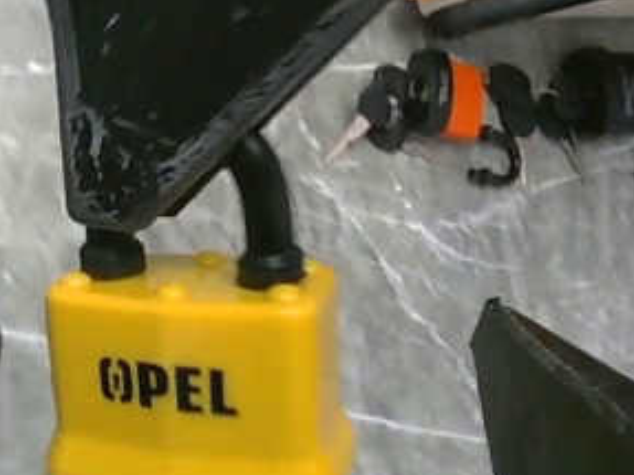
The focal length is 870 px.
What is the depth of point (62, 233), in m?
0.388
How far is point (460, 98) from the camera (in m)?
0.479
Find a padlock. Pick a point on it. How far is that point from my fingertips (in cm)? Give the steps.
Where the fingertips would meet: pixel (230, 328), depth ≈ 14.9 cm
Padlock: pixel (204, 423), depth ≈ 13.0 cm
Forward = object depth − fingertip depth = 13.0 − 14.9 = -1.9 cm
Right of the fingertips ≈ -0.3 cm
Down from the fingertips ≈ 1.2 cm
Distance = √(forward² + right² + down²) = √((-1.9)² + (-0.3)² + 1.2²) = 2.3 cm
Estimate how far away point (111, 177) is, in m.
0.126
